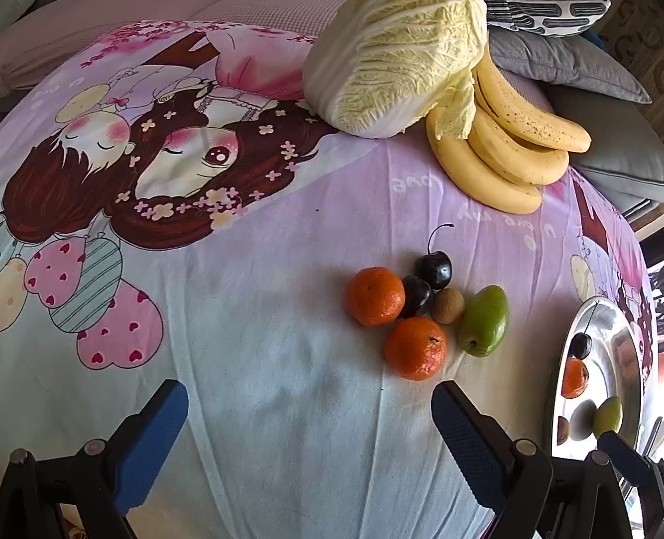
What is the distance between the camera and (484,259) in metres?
0.24

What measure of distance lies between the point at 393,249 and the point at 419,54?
14.3 cm

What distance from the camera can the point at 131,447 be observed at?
58mm

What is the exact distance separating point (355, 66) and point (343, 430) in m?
0.24

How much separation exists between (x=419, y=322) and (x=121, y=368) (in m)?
0.19

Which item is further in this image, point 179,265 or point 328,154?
point 328,154

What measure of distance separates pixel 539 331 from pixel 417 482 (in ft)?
0.57

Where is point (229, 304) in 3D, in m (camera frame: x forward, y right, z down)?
(0.184, -0.065, 0.022)

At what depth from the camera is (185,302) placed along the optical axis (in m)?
0.18

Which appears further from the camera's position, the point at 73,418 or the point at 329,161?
the point at 329,161

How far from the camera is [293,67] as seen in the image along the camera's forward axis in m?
0.30

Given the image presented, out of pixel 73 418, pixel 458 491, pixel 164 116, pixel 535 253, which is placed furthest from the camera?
pixel 535 253

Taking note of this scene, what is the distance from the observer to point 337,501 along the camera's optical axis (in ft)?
0.49

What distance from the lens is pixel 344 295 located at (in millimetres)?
203

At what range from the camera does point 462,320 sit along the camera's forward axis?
7.99 inches

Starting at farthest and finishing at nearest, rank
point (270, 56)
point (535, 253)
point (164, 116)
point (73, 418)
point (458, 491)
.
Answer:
point (270, 56) > point (535, 253) > point (164, 116) > point (458, 491) > point (73, 418)

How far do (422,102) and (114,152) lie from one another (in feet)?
0.85

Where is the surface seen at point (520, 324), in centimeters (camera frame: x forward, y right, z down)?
(22.8, 16.7, 4.4)

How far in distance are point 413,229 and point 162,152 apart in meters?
0.22

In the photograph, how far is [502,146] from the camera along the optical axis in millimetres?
227

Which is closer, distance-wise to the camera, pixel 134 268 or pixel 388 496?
pixel 388 496

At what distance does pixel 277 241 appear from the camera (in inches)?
8.17

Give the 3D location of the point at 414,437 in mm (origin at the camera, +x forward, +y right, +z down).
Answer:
(175, 57, 110)
